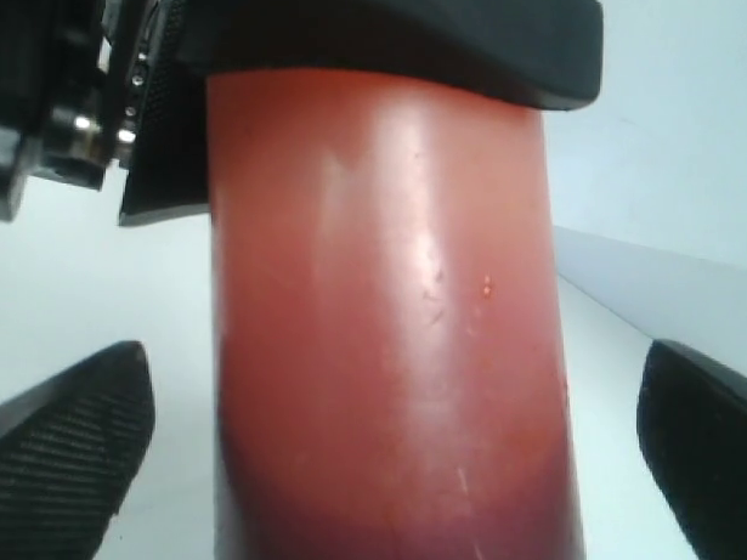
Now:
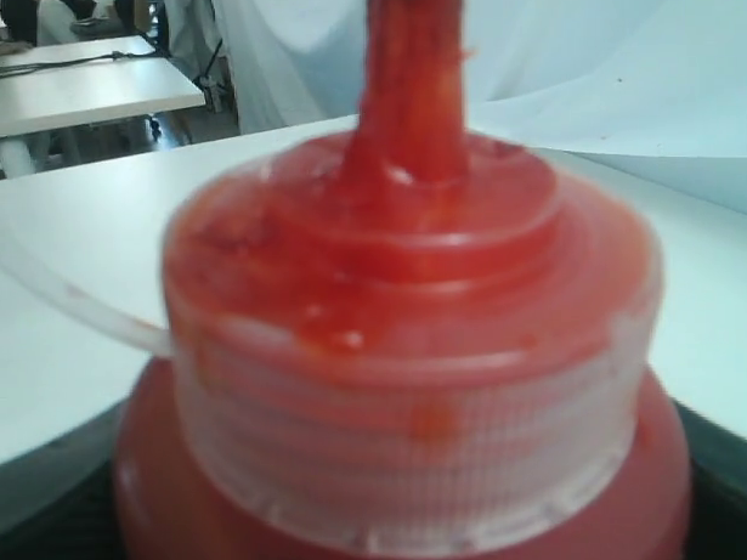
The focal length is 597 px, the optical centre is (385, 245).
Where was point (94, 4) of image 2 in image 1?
out of view
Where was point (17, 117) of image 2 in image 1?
out of view
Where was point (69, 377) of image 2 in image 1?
out of view
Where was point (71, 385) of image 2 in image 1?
out of view
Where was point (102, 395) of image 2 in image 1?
out of view
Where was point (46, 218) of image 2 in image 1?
out of view
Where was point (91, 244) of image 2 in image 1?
out of view
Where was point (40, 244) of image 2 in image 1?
out of view
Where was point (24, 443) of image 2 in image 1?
out of view
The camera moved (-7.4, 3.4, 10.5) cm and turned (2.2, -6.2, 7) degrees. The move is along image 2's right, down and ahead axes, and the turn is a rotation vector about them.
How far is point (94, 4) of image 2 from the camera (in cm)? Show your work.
Match in image 1: out of view, so can't triangulate
Depth ≈ 304.6 cm
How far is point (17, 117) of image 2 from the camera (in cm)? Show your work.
Match in image 1: out of view, so can't triangulate
Depth ≈ 118.3 cm
